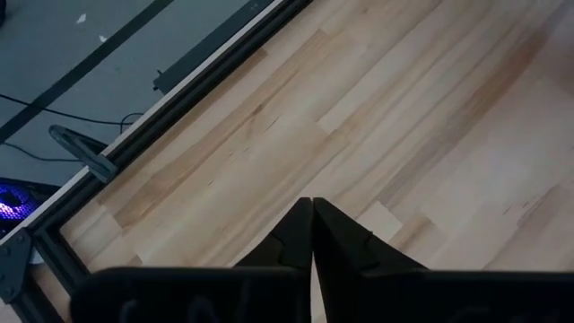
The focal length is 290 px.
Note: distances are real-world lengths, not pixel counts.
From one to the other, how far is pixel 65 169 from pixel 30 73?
0.55m

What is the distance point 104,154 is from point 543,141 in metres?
0.54

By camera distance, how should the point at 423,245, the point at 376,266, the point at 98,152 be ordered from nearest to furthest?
the point at 376,266
the point at 423,245
the point at 98,152

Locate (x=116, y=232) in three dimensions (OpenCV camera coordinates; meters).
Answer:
(-0.214, 0.085, 0.356)

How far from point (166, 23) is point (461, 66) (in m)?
1.45

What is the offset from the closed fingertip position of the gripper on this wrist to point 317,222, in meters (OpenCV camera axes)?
(-0.002, -0.002, -0.023)

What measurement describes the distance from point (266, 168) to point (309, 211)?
10.79 inches

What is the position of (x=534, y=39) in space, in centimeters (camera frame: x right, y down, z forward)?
(32.6, -16.6, 38.2)

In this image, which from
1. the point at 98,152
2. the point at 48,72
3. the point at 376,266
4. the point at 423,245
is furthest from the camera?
the point at 48,72

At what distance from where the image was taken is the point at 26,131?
52.76 inches

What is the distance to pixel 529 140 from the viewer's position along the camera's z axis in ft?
1.16

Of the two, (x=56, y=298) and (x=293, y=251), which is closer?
(x=293, y=251)

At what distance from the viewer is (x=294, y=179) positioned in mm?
359

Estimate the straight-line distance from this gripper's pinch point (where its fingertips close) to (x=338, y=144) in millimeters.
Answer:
264

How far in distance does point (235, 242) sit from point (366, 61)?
11.35 inches

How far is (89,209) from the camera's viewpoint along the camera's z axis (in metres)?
0.36

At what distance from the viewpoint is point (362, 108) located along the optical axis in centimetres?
37.4

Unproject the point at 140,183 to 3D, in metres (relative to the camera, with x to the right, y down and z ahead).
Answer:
(-0.189, 0.024, 0.369)

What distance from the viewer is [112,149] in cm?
36.4

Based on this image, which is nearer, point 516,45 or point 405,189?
point 405,189

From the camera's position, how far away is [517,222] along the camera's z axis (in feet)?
1.09

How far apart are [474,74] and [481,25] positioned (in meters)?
0.08

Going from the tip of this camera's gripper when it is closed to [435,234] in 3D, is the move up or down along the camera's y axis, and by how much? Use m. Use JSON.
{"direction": "down", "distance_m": 0.062}

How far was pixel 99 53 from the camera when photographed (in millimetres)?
1412

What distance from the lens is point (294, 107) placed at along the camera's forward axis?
0.38 m

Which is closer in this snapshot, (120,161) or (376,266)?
(376,266)

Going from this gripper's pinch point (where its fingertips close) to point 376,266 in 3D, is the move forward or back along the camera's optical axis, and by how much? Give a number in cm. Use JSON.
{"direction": "back", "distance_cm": 5.0}
